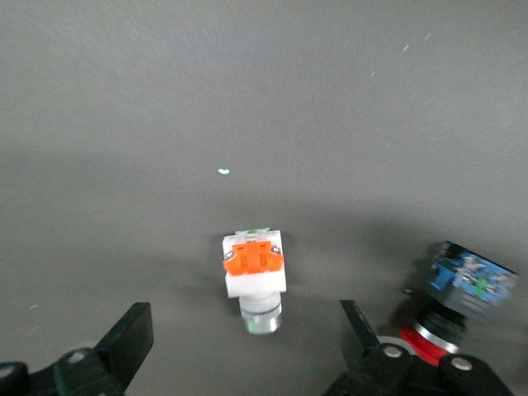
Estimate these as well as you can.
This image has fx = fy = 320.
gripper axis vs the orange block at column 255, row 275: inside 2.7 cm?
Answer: Yes.
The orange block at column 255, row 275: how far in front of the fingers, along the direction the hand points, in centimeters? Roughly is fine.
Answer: About 4 cm.
